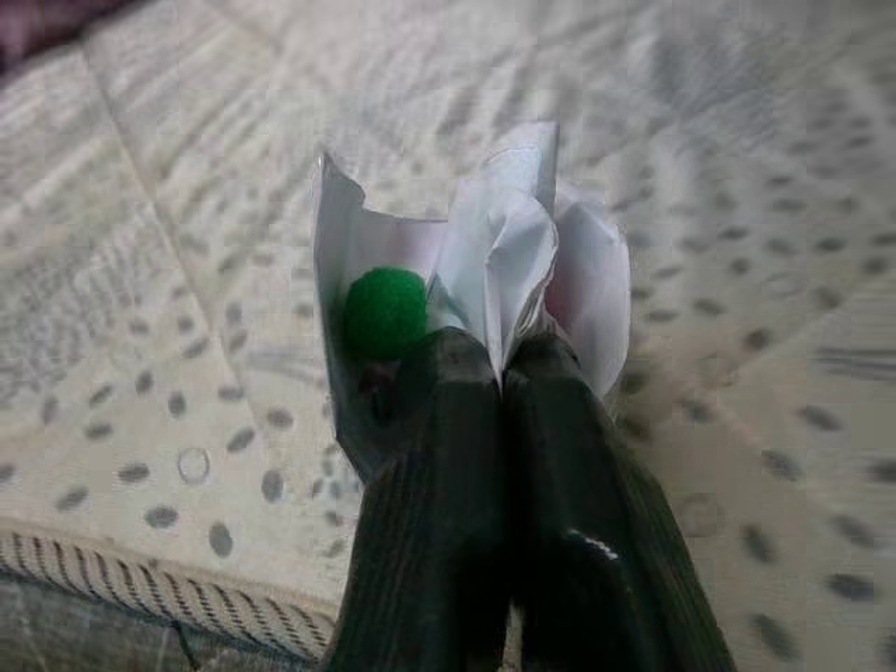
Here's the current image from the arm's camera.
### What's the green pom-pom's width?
Approximately 15 millimetres.

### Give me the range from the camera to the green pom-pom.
Approximately 102 millimetres.

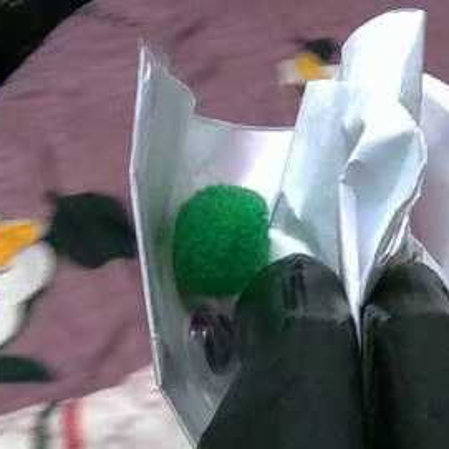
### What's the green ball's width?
Approximately 15 millimetres.

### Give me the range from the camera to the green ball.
Approximately 103 millimetres.

